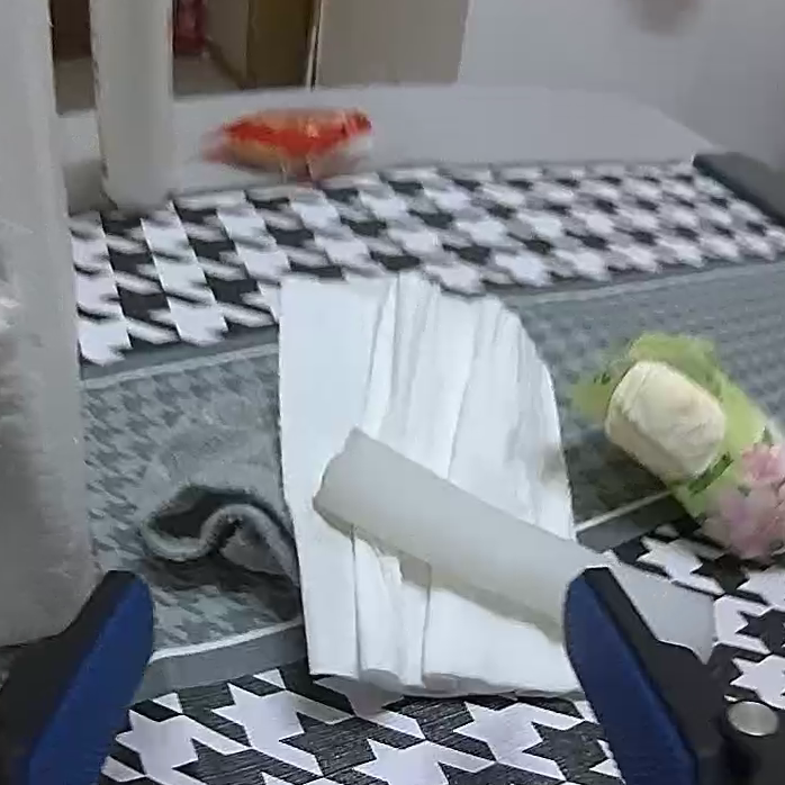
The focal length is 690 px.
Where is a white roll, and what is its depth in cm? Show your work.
Location: (452, 529)
Edges: (493, 612), (534, 525)
Size in the image = sqrt((534 - 493)^2 + (612 - 525)^2) = 96 px
True size: about 2.3 cm
Distance from the camera = focal length * true size / size in the image = 690 * 2.3 / 96 = 16.5 cm
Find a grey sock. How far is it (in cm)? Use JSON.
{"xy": [205, 529], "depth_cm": 15.9}
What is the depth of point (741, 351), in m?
0.266
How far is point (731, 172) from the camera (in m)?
0.415
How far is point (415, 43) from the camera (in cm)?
141.1
